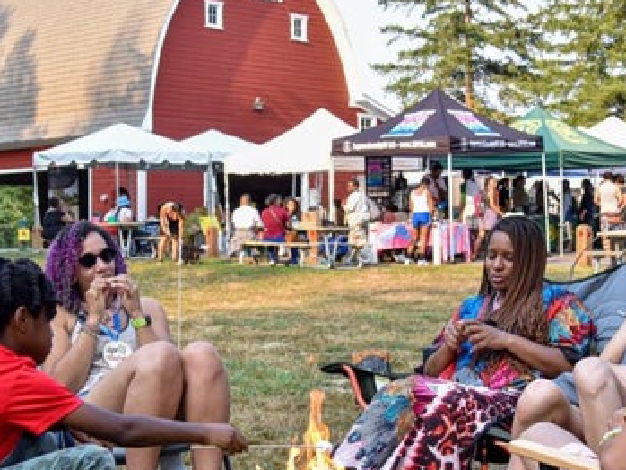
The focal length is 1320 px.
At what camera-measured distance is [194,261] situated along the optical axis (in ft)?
73.0

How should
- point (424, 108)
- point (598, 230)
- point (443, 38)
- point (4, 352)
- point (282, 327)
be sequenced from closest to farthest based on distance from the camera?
point (4, 352), point (282, 327), point (424, 108), point (598, 230), point (443, 38)

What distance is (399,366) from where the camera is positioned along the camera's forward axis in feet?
29.6

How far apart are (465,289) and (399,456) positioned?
10572mm

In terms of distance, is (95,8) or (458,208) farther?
(95,8)

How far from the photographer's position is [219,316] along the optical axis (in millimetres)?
12940

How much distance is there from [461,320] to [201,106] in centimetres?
2695

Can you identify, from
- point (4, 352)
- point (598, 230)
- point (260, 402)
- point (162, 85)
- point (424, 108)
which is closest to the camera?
point (4, 352)

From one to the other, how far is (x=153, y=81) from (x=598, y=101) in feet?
51.0

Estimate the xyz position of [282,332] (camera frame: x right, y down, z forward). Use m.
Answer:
(-0.26, 0.83, 11.21)

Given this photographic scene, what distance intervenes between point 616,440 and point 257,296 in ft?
39.8

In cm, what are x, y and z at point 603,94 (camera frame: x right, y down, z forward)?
(868, -420, 3984)

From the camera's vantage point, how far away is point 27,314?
11.5ft

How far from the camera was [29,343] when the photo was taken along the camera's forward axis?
3.53 metres

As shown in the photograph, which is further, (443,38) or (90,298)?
(443,38)

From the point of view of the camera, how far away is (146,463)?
467 centimetres

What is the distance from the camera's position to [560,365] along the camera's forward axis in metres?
4.96

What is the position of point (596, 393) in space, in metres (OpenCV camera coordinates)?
(0.90, 0.50, 4.20)

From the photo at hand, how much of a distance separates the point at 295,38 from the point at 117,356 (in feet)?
96.7

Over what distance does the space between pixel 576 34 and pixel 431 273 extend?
83.5ft

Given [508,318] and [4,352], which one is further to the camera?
[508,318]

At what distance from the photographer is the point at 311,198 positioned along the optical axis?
29232mm

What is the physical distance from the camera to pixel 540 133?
72.6ft
